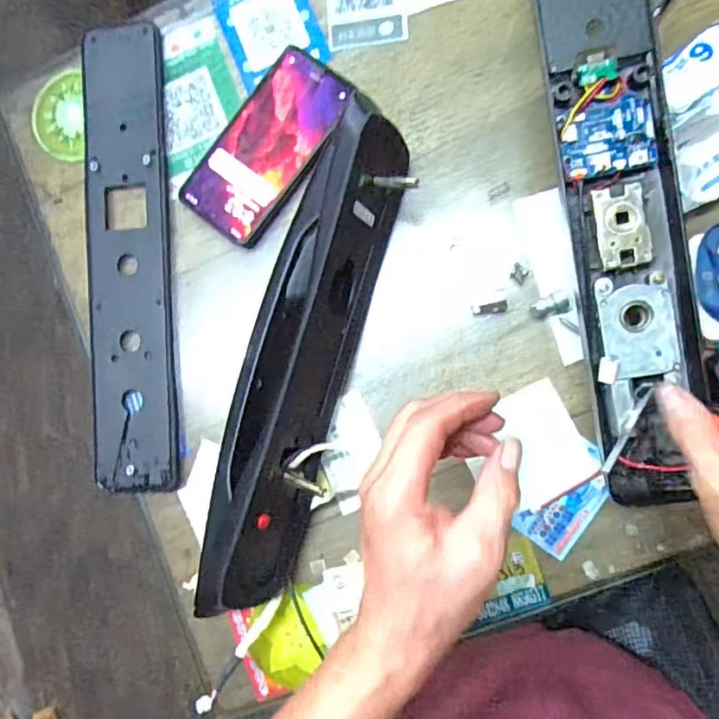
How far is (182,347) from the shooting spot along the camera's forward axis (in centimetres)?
49.8

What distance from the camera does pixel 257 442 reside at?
40.8 centimetres

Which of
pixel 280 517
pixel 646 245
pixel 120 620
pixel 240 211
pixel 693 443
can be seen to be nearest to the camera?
pixel 693 443

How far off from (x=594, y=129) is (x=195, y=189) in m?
0.320

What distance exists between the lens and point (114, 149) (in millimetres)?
521

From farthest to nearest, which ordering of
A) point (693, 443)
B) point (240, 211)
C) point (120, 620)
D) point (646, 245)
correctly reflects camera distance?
point (120, 620), point (240, 211), point (646, 245), point (693, 443)

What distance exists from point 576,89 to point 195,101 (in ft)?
1.094

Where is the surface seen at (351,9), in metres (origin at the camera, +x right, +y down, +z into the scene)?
(-0.007, -0.311, 0.505)

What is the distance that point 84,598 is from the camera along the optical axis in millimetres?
1455

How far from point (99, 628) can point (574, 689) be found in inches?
58.02

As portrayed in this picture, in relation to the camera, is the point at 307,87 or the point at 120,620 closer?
the point at 307,87

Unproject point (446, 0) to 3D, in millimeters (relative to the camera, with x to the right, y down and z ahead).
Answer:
(75, -309, 489)

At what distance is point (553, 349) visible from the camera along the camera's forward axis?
451 mm

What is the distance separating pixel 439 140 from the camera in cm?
47.8

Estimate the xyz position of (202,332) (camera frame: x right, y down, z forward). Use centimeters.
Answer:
(-13.8, -2.4, 49.9)

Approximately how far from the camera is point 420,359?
467 mm

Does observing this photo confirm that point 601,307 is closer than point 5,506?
Yes

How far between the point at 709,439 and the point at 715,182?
21.6 centimetres

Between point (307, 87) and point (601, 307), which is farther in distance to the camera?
point (307, 87)

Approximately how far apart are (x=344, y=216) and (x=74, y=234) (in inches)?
11.19

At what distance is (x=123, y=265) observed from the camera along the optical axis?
513 millimetres

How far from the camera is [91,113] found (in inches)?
21.02

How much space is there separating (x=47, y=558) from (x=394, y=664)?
1498mm
